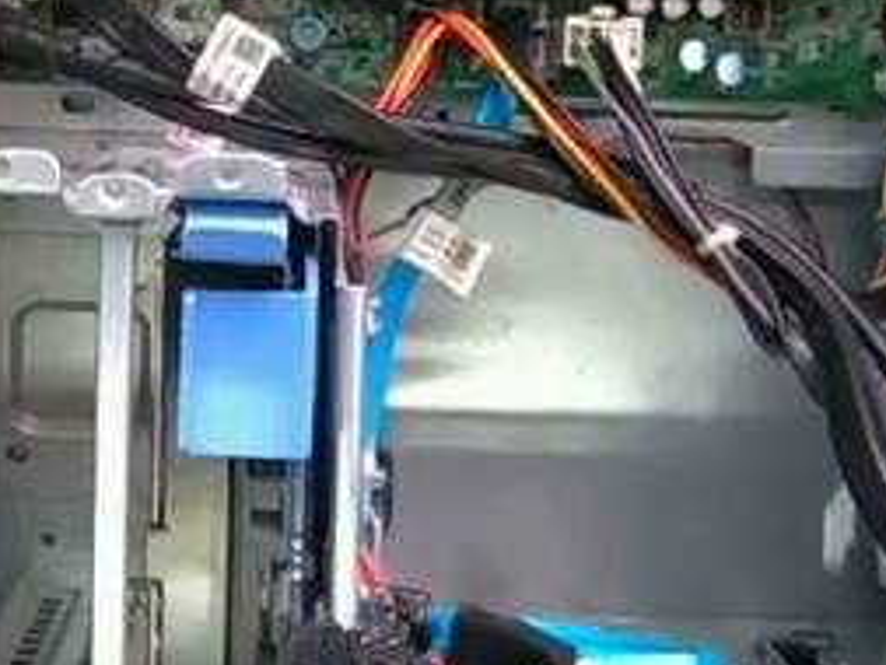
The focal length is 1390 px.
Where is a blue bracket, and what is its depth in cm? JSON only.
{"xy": [250, 358], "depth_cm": 21.8}
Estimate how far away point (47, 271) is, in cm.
37.3
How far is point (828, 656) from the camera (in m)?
0.370
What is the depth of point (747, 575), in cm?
37.6
